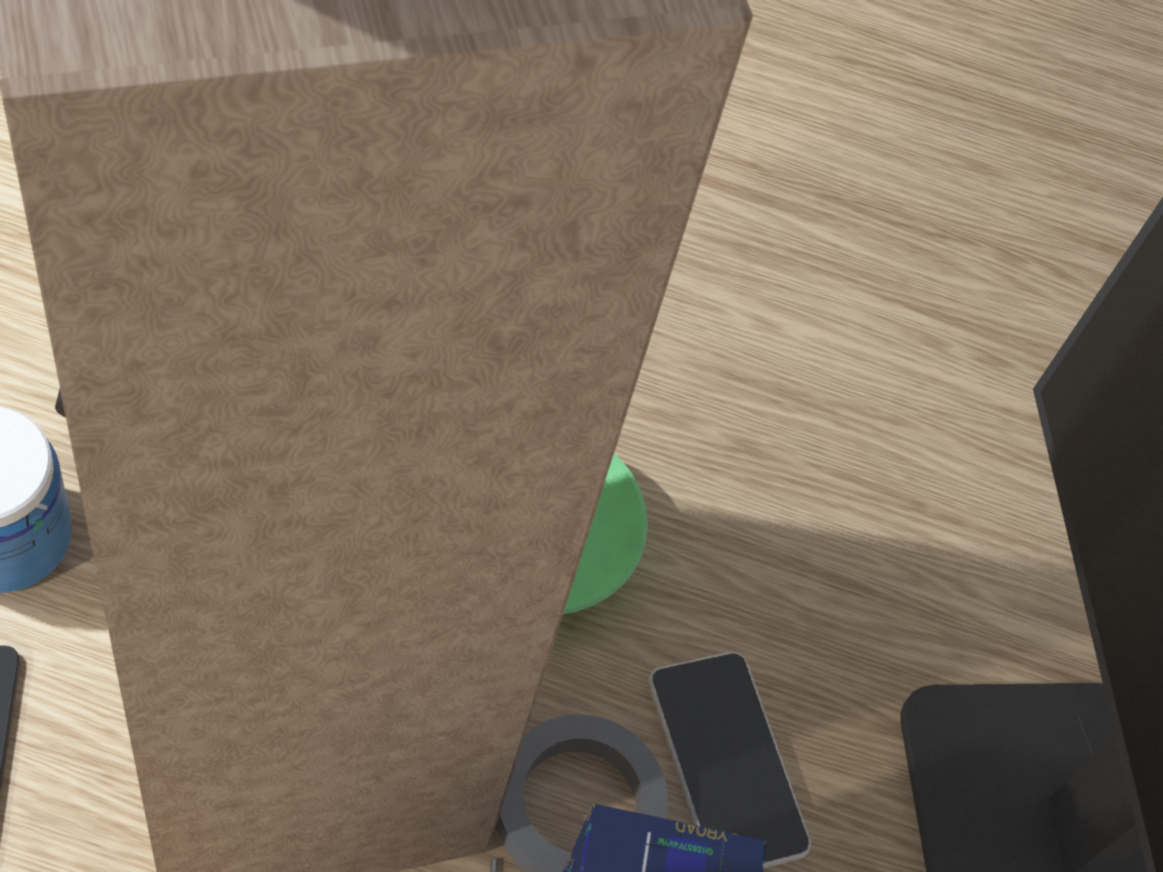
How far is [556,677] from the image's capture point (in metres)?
1.180

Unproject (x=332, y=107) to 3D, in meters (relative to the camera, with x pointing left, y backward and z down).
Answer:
(0.066, -0.473, -0.088)

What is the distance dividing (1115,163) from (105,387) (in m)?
1.134

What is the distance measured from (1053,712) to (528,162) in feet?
2.680

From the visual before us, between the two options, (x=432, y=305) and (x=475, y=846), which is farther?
(x=475, y=846)

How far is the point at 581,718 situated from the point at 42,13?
759 mm

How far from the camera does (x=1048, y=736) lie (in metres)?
1.199

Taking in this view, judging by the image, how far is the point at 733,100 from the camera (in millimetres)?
1469

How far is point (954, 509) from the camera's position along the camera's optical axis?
1294 millimetres

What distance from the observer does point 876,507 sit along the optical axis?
4.216 ft

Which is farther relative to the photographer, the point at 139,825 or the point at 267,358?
the point at 139,825

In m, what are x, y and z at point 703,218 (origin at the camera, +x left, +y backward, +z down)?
(-0.096, -1.400, -0.172)

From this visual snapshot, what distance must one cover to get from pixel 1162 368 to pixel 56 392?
734 mm

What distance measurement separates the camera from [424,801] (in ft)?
3.262

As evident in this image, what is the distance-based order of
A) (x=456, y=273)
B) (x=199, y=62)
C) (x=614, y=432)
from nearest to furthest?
1. (x=199, y=62)
2. (x=456, y=273)
3. (x=614, y=432)

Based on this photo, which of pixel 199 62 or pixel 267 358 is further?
pixel 267 358

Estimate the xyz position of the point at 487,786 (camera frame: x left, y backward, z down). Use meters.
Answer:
(0.053, -1.001, 0.198)

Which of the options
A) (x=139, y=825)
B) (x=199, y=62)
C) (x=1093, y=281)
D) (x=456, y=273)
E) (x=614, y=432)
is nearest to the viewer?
(x=199, y=62)

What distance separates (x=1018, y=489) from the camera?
51.60 inches

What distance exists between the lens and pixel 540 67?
0.481 metres

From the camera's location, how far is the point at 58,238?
490 mm

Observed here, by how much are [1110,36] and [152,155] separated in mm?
1280

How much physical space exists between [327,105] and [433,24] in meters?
0.036
